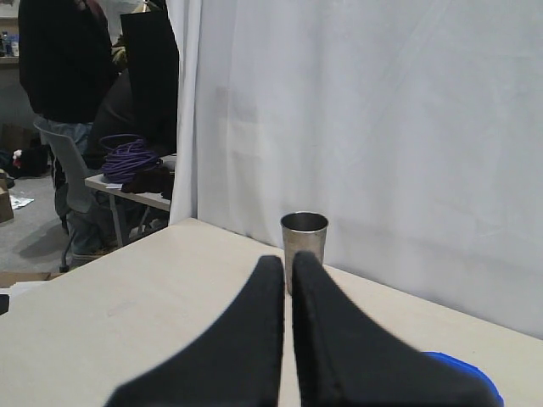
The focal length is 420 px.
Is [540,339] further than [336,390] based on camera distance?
Yes

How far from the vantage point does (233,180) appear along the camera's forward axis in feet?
3.194

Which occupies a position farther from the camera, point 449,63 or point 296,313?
point 449,63

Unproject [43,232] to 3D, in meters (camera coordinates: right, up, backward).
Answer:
(-1.401, -0.286, -2.606)

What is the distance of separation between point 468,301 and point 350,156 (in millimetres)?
326

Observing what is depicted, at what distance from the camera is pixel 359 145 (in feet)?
2.549

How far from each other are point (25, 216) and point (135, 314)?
2.515 metres

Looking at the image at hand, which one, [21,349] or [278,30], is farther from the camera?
[278,30]

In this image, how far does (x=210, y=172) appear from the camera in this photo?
39.70 inches

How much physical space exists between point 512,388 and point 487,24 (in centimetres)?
51.7

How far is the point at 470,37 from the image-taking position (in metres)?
0.633

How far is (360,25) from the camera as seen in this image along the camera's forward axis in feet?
2.361

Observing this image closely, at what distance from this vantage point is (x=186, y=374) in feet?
0.196

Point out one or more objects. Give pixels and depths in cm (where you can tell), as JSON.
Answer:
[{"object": "cup", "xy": [304, 234], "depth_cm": 71.4}, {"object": "white curtain", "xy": [382, 127], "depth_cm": 74.4}, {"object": "blue lid", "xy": [463, 370]}]

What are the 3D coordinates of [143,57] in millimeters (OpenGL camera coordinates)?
(-397, 405, -1319)

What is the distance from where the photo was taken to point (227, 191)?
3.261 feet

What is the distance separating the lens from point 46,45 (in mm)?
1734

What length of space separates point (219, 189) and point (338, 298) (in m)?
0.931
